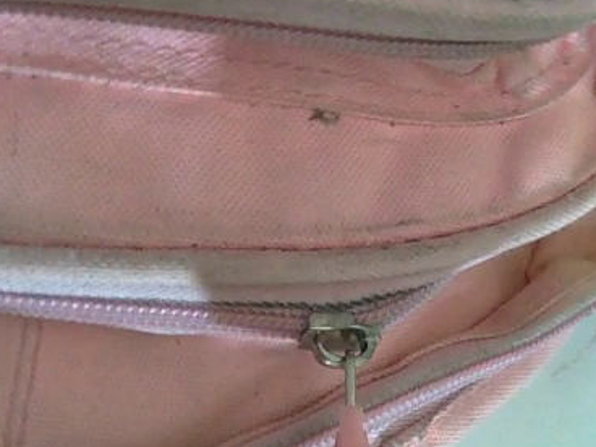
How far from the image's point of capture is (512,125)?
0.432 ft

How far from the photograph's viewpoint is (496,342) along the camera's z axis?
0.154m

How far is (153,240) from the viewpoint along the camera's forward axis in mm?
119

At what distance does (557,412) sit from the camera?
0.215 meters

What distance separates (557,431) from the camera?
21.4cm

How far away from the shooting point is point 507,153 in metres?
0.131

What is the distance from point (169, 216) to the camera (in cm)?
12.0

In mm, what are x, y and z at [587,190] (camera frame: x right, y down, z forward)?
(59, -7, 126)

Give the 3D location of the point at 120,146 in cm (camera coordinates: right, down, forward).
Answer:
(-3.2, -1.4, 12.0)

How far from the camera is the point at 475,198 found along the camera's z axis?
0.128 metres

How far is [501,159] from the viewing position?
5.12 inches

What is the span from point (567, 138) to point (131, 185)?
0.286ft

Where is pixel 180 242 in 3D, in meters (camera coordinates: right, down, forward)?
(-0.021, 0.004, 0.119)

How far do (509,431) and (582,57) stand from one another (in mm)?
131
